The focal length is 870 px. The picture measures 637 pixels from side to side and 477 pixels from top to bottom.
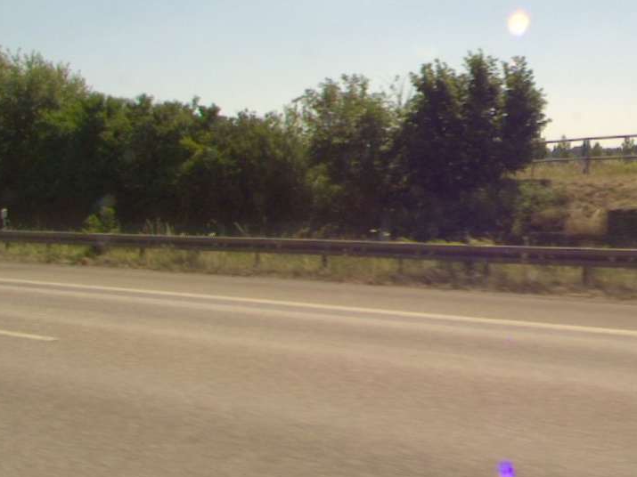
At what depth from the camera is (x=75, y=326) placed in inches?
456

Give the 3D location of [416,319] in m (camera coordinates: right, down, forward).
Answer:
(1.31, 1.04, 11.59)

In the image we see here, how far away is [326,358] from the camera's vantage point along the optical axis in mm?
8823

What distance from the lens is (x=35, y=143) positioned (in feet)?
104

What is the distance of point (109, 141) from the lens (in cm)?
2896

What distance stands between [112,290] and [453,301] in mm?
6192

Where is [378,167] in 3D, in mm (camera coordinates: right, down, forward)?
(1448, -1616, 20994)

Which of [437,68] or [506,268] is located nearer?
[506,268]

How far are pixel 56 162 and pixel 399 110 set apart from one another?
1435cm

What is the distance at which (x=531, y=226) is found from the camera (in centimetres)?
1839

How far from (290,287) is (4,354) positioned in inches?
283

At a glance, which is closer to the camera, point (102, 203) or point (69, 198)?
point (102, 203)

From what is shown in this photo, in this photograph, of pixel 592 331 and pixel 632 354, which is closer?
pixel 632 354

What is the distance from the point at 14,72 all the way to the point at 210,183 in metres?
11.3

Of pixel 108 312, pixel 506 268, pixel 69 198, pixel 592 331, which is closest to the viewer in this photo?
pixel 592 331

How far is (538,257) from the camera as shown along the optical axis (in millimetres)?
14592

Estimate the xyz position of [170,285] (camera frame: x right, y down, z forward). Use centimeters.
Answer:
(-260, 81, 1699)

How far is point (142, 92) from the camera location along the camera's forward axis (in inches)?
1112

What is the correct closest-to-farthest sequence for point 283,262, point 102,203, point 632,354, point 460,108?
point 632,354 → point 283,262 → point 460,108 → point 102,203

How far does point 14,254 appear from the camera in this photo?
25.3m

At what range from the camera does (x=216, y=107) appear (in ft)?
91.1

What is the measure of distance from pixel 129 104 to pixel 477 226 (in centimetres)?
1300

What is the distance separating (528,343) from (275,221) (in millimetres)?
15985
